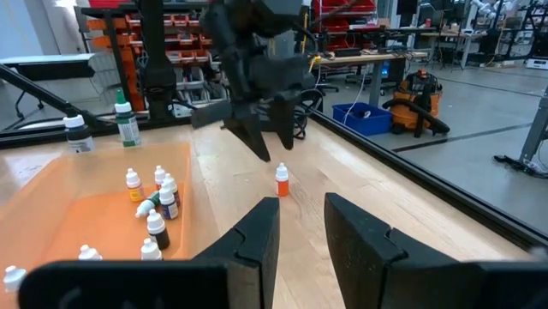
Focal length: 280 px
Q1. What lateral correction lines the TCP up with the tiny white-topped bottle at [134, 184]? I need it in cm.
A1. That's 20.8 cm left.

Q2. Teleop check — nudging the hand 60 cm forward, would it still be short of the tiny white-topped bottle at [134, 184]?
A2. No

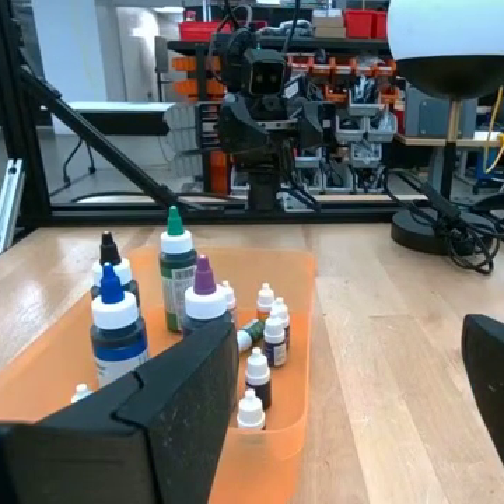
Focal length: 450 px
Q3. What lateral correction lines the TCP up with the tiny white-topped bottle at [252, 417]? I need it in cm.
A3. That's 4.6 cm left.

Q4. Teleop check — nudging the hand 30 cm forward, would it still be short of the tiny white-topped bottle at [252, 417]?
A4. No

